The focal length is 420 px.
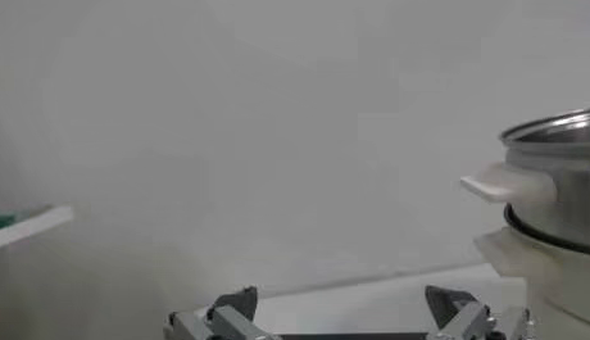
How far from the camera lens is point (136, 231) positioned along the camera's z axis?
2.373 ft

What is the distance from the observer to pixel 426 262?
655mm

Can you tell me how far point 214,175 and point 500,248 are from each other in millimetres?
465

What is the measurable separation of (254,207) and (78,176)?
0.302 m

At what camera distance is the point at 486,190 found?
1.021 feet

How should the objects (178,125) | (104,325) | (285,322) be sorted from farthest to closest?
1. (104,325)
2. (178,125)
3. (285,322)

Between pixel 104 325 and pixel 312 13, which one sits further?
pixel 104 325

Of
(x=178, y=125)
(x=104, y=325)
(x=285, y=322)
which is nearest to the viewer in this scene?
(x=285, y=322)

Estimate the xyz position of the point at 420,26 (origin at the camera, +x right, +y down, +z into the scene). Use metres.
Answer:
(0.180, -0.206, 0.613)

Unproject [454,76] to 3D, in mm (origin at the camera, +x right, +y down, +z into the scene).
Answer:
(233, -136, 615)

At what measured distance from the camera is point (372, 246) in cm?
66.6

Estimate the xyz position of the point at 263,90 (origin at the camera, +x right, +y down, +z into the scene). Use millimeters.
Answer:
(-47, -120, 659)

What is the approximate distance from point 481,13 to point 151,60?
49.4 centimetres

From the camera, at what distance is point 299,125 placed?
0.658 meters

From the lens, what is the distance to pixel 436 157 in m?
0.634

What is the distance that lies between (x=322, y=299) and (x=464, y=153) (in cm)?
30.9

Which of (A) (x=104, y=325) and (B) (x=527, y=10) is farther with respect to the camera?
(A) (x=104, y=325)

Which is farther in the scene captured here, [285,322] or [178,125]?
[178,125]

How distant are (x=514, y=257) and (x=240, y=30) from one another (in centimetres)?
50.3

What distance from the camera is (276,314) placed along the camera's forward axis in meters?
0.616

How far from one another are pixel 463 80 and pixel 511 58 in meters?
0.071

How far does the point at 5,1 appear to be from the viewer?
2.288 feet

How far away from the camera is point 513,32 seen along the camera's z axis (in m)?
0.595
